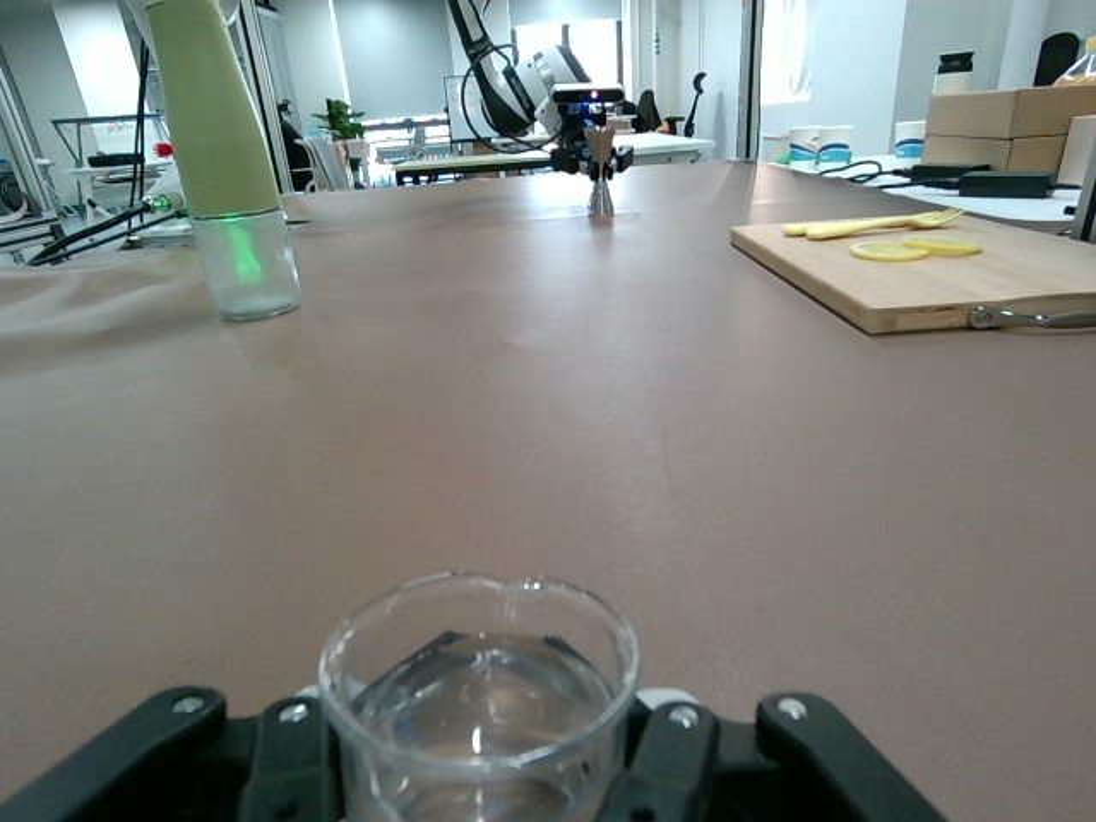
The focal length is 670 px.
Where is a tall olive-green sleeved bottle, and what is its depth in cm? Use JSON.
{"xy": [226, 172], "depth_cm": 50.6}
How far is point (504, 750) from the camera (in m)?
0.14
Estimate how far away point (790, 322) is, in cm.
44.3
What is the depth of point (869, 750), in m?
0.10
